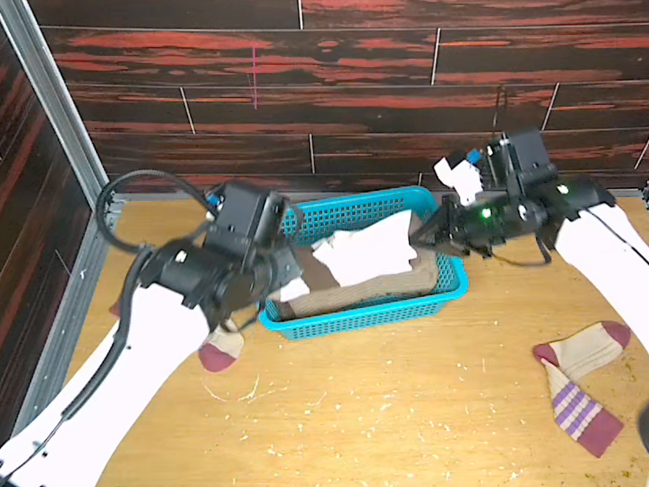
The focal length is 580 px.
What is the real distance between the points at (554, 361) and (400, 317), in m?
0.266
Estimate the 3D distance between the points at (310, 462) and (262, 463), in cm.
7.2
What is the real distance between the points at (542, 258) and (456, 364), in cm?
33.1
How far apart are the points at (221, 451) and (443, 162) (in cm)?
55.1
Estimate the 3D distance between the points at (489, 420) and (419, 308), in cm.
21.1
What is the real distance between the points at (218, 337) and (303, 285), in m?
0.297
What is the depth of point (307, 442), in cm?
90.5
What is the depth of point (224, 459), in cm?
89.1
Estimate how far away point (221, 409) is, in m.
0.938
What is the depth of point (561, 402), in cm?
91.9
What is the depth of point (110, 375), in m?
0.459
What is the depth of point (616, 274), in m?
0.553
